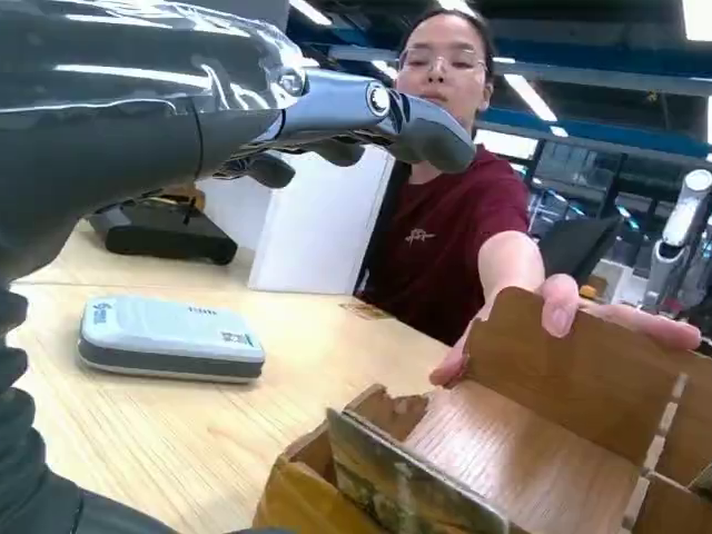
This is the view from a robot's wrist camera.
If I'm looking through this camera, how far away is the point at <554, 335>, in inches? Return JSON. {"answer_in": 8.6}
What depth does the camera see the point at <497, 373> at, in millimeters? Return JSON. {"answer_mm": 238}
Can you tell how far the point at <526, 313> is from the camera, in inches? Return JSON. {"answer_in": 9.0}
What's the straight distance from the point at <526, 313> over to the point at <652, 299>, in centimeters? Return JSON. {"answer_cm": 160.9}
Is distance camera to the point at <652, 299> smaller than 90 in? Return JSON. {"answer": true}
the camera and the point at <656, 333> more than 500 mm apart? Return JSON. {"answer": false}
